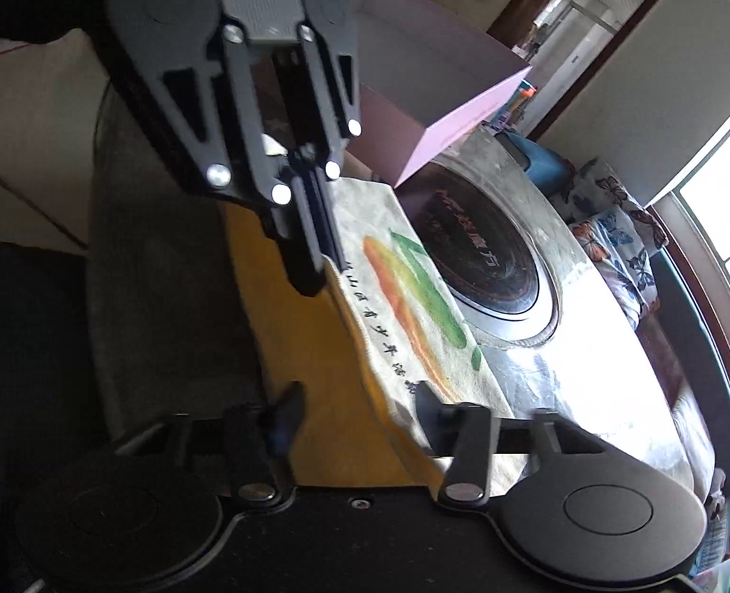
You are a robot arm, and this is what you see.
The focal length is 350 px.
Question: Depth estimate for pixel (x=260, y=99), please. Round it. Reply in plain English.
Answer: Pixel (x=260, y=99) sits about 33 centimetres away.

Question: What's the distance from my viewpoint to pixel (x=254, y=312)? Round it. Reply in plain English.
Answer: The depth is 17 centimetres.

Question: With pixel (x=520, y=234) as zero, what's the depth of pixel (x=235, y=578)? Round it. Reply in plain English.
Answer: That's about -41 centimetres.

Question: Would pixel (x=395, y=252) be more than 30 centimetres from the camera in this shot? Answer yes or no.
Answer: no

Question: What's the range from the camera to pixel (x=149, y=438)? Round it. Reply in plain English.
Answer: I'd say 7 centimetres.

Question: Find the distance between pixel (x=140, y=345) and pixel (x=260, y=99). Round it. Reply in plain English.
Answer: Roughly 30 centimetres.

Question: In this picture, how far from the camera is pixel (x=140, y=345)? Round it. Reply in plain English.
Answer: Close to 15 centimetres.

